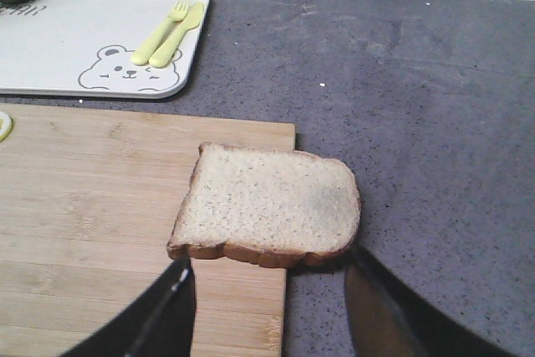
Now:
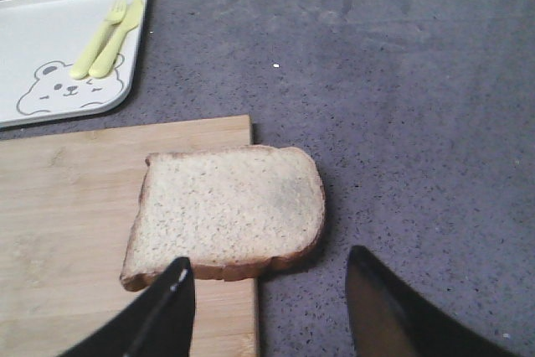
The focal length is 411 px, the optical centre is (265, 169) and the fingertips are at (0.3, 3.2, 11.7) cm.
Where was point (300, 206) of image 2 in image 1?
[337, 212]
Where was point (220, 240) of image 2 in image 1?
[261, 228]
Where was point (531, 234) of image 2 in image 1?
out of view
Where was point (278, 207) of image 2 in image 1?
[316, 210]
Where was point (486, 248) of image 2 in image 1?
[501, 283]
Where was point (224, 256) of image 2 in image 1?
[264, 243]
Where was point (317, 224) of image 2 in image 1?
[351, 231]
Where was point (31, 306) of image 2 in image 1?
[79, 256]
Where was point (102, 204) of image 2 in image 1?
[153, 179]
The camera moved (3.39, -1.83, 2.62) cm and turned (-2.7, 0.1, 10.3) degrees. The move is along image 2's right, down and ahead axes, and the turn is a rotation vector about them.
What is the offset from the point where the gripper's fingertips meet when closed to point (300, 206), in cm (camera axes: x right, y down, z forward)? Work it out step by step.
Same point in image 1: (337, 212)
Lens distortion: small
Corrected for the turn = (337, 212) rotated by (2.7, -0.1, -10.3) degrees = (341, 179)
Disparity in x = 341 - 300 = 41 px
Pixels from centre = 341 - 265 = 76 px
Depth = (focal length × move right - pixels from centre × move ahead) / disparity = (411 × 3.39 - 76 × 2.62) / 41 = (1393.29 - 199.12) / 41 = 1194.17 / 41 = 29.1 cm
Right of the camera = (x - centre x) × depth / focal length = (300 - 265) × 29.1 / 411 = 2.5 cm
Down from the camera = (y - centre y) × depth / focal length = (206 - 169) × 29.1 / 411 = 2.6 cm
Offset = (right, down, depth) - fingertips = (2.5, 2.6, 29.1) - (0.3, 3.2, 11.7) = (2.2, -0.6, 17.4) cm
Between the fingers? no
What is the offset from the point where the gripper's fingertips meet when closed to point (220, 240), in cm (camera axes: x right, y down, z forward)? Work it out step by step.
Same point in image 1: (261, 228)
Lens distortion: small
Corrected for the turn = (261, 228) rotated by (2.7, -0.1, -10.3) degrees = (269, 208)
Disparity in x = 269 - 220 = 49 px
Pixels from centre = 269 - 265 = 4 px
Depth = (focal length × move right - pixels from centre × move ahead) / disparity = (411 × 3.39 - 4 × 2.62) / 49 = (1393.29 - 10.48) / 49 = 1382.81 / 49 = 28.2 cm
Right of the camera = (x - centre x) × depth / focal length = (220 - 265) × 28.2 / 411 = -3.1 cm
Down from the camera = (y - centre y) × depth / focal length = (240 - 169) × 28.2 / 411 = 4.9 cm
Offset = (right, down, depth) - fingertips = (-3.1, 4.9, 28.2) - (0.3, 3.2, 11.7) = (-3.4, 1.7, 16.5) cm
Between the fingers? no
